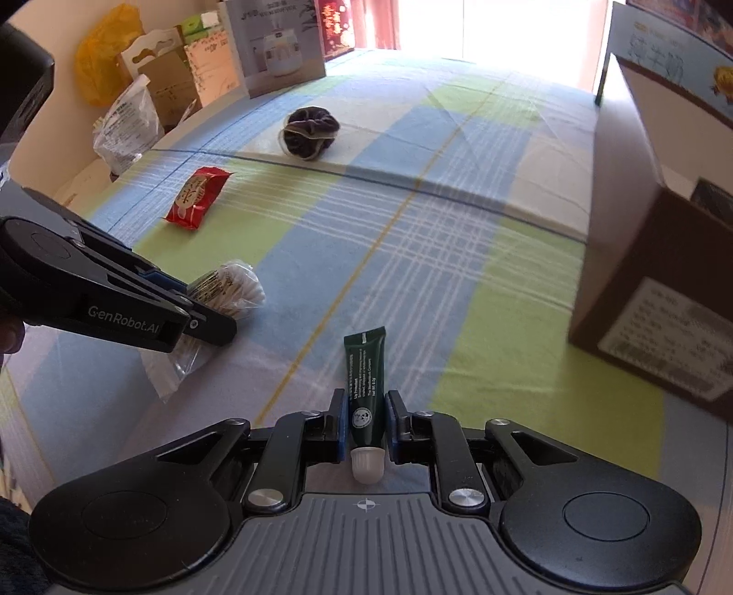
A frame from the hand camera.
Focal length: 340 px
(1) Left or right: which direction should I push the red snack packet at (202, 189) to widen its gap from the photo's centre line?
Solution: left
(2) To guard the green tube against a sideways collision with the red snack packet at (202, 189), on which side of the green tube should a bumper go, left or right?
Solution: left
